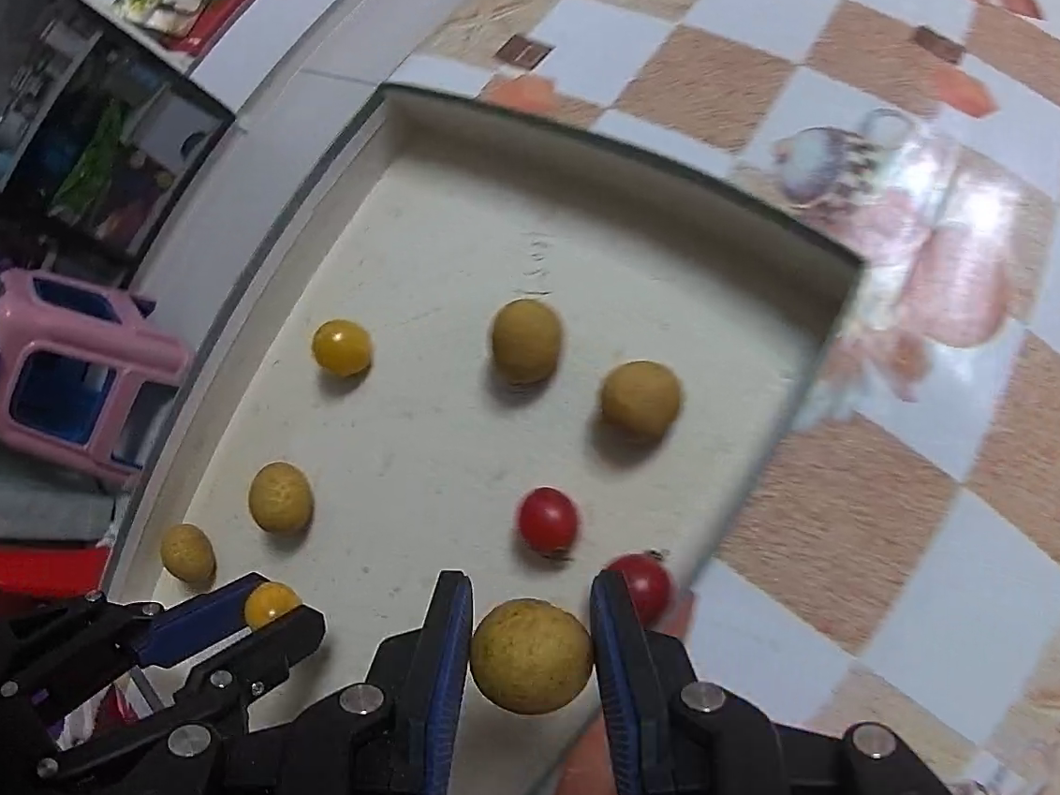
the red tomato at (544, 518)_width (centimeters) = 2
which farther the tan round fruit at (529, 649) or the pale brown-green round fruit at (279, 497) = pale brown-green round fruit
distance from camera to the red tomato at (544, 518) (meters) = 0.17
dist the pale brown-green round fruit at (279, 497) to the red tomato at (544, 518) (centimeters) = 10
